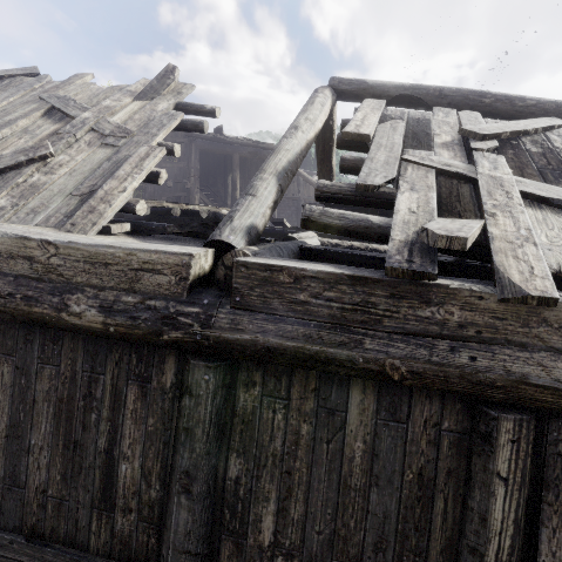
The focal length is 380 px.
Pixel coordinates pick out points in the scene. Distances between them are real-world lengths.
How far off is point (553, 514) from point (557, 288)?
2830 millimetres

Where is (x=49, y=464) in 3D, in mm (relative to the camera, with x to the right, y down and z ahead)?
(-2158, 1712, 3753)

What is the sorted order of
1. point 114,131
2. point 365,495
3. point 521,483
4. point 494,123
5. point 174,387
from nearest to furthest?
point 521,483
point 365,495
point 174,387
point 494,123
point 114,131

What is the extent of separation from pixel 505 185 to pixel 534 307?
1615 mm

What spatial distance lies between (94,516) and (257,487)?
165 cm

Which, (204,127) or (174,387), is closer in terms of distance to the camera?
(174,387)

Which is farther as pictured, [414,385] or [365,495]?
[365,495]

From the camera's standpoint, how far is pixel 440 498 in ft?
9.48

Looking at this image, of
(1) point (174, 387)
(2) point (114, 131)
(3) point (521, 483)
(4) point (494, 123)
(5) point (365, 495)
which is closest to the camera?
(3) point (521, 483)

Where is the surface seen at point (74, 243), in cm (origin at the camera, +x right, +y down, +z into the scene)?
(-183, -34, 346)

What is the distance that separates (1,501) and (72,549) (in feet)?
2.80

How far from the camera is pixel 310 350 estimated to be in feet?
9.64

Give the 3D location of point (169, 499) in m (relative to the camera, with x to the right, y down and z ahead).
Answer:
(-0.95, 1.87, 3.38)

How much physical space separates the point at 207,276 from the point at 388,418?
2027 mm

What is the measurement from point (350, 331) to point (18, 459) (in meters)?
3.45

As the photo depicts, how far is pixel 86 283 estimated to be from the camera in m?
3.47

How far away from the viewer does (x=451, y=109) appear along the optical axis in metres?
6.05

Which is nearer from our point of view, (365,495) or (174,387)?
(365,495)

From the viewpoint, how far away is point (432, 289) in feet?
8.96

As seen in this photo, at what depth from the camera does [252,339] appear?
120 inches

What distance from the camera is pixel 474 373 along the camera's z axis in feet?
8.64

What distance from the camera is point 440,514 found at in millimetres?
2903

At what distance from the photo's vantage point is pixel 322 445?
10.1 ft
